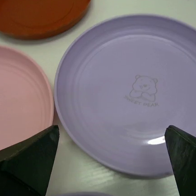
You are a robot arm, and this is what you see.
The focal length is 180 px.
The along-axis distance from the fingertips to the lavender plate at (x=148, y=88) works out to 7.3cm.
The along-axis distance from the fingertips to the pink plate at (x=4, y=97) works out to 6.4cm.
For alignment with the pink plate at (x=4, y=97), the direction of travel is left.
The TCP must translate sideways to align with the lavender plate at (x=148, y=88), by 4.3cm to the right.
